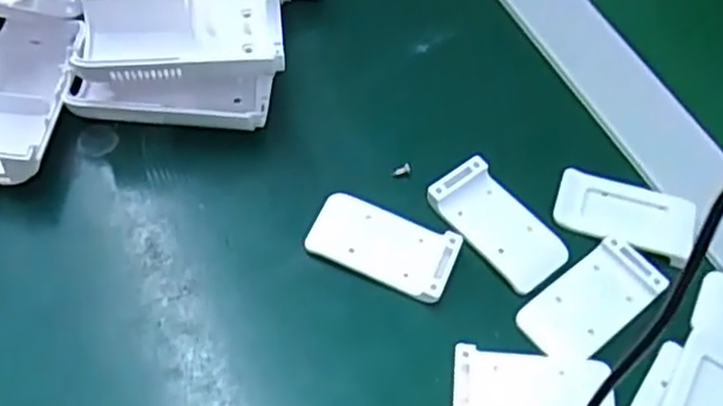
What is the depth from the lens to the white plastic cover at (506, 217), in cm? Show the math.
Edge pixels: (447, 173), (547, 278)
Actual size across the line of sight ≈ 5.7 cm
Size in the image = √((547 - 447)² + (278 - 173)²) = 145 px
Focal length ≈ 740 px
Depth = focal length × actual size / size in the image = 740 × 5.7 / 145 = 29.1 cm
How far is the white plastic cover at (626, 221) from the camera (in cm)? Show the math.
Edge pixels: (557, 191), (694, 239)
Actual size across the line of sight ≈ 5.9 cm
Size in the image = √((694 - 557)² + (239 - 191)²) = 145 px
Depth = focal length × actual size / size in the image = 740 × 5.9 / 145 = 30.1 cm
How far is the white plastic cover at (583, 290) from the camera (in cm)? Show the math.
Edge pixels: (538, 348), (642, 255)
Actual size across the line of sight ≈ 5.2 cm
Size in the image = √((642 - 538)² + (348 - 255)²) = 140 px
Depth = focal length × actual size / size in the image = 740 × 5.2 / 140 = 27.5 cm
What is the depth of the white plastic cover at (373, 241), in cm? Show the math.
Edge pixels: (315, 218), (451, 273)
Actual size across the line of sight ≈ 5.6 cm
Size in the image = √((451 - 315)² + (273 - 218)²) = 147 px
Depth = focal length × actual size / size in the image = 740 × 5.6 / 147 = 28.2 cm
